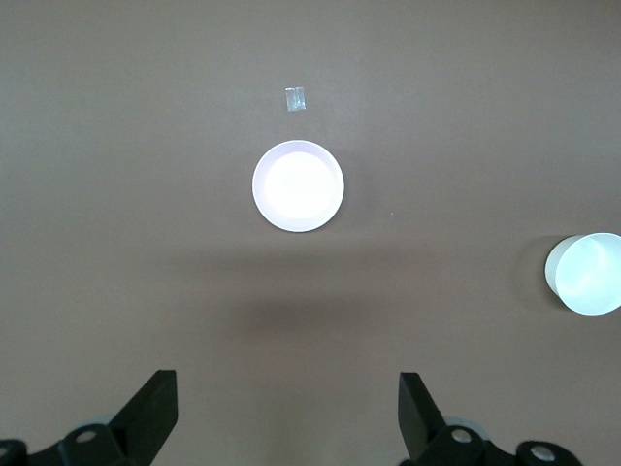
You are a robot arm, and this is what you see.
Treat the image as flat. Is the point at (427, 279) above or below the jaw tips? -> The point at (427, 279) appears above the jaw tips in the image.
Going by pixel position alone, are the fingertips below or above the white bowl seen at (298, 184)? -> The fingertips appear below the white bowl seen at (298, 184) in the photo.
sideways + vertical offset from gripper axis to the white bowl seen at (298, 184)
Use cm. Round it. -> Left by 1 centimetre, up by 10 centimetres.
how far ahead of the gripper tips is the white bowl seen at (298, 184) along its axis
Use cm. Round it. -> 38 centimetres.
